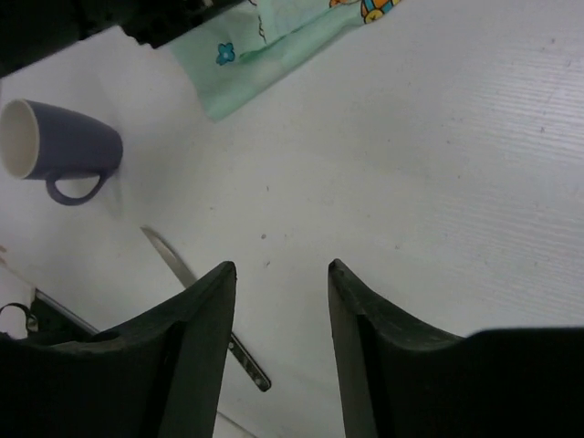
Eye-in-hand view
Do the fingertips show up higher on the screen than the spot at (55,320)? Yes.
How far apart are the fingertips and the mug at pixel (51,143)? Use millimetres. I'd put it at 330 mm.
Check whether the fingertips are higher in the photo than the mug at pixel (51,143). No.
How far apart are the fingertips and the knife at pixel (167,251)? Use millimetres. I'd put it at 296 mm.
